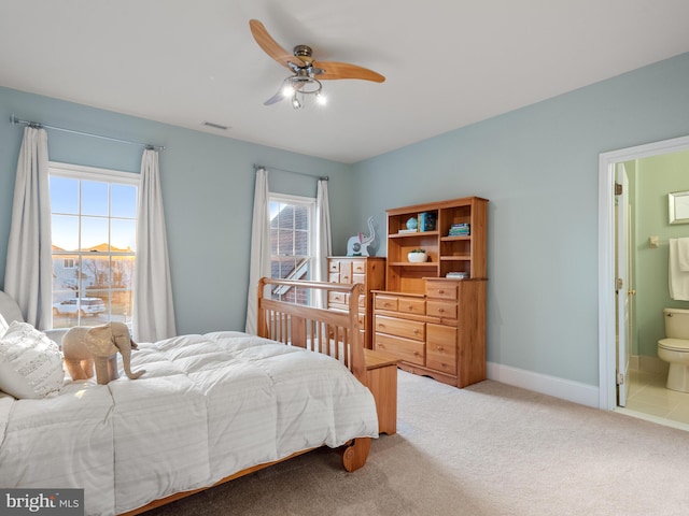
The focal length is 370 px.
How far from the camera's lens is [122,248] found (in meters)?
3.87

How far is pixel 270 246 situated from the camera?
4.77 m

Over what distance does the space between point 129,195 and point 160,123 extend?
2.78 feet

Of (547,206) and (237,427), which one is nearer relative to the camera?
(237,427)

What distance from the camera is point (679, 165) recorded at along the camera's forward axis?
3.83 metres

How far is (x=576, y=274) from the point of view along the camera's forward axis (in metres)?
3.23

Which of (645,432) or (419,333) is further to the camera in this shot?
(419,333)

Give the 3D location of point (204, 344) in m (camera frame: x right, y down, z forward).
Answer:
(-0.93, 0.57, 2.44)

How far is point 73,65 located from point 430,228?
3.53 metres

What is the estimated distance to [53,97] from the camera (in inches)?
133

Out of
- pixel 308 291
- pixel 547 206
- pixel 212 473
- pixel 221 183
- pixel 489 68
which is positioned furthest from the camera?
pixel 308 291

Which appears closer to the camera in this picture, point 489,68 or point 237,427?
point 237,427

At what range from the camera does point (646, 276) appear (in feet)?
13.2

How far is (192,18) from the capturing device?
89.7 inches

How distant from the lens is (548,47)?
101 inches

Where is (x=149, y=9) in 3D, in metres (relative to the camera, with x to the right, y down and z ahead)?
(-1.16, -1.48, 2.20)

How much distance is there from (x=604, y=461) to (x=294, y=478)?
1.87 meters

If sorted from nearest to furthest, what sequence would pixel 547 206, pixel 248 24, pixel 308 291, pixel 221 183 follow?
pixel 248 24
pixel 547 206
pixel 221 183
pixel 308 291

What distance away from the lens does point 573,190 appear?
10.7 feet

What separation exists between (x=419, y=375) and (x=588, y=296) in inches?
69.8

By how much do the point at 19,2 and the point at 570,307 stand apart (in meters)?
4.48

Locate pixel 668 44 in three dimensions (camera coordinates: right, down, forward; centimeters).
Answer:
(223, -147, 254)

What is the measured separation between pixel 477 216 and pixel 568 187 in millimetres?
819
